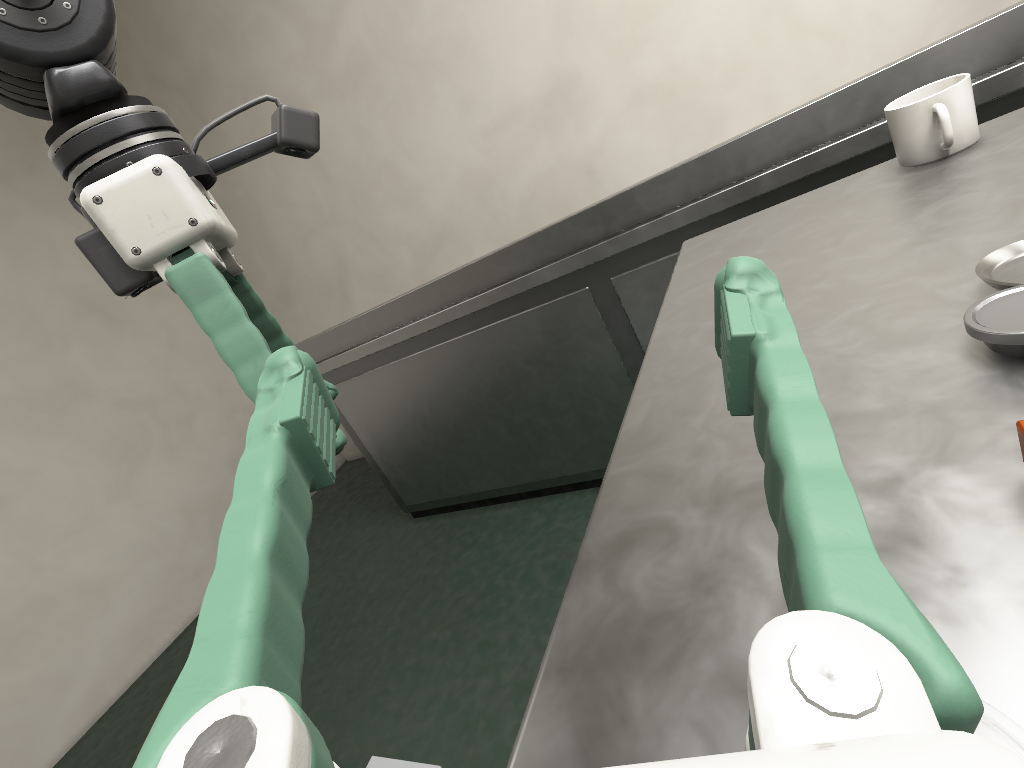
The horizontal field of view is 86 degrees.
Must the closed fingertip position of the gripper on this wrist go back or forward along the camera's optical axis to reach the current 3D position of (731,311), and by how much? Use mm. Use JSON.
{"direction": "back", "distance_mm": 35}

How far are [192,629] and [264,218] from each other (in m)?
2.219

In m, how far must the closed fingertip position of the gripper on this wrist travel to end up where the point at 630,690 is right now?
0.234

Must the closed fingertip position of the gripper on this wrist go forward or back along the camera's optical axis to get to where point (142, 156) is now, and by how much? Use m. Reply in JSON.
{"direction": "forward", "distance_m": 0.104}

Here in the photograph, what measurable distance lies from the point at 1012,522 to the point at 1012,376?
0.457 feet

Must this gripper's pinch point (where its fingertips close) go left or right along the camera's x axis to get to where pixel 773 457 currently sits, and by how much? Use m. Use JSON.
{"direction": "right", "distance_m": 0.048}

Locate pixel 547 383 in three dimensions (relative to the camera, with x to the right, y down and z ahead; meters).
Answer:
(0.127, -0.002, 1.955)

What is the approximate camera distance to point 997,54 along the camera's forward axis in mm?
1115

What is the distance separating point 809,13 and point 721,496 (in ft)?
6.941

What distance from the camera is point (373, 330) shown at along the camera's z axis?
2083 mm

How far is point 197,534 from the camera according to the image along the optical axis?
3010 mm

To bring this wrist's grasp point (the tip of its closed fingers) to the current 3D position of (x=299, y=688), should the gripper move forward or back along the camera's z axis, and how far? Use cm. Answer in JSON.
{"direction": "back", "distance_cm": 7.7}

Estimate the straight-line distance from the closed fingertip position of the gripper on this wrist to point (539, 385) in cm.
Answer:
179.9

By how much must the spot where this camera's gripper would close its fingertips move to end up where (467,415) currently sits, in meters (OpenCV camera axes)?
(-0.178, 0.137, 1.994)

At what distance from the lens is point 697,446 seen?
18.60 inches

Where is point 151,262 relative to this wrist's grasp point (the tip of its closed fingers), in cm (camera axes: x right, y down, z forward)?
(-18.3, -4.9, 9.9)

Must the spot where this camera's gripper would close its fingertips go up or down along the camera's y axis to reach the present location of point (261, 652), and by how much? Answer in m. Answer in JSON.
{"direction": "down", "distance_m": 0.056}

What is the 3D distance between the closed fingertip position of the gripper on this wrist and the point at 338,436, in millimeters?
156

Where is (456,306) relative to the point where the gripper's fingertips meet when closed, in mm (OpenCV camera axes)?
(-189, -252, 1681)

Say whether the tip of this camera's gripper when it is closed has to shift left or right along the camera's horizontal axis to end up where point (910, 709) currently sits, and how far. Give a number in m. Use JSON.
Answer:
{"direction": "right", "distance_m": 0.042}
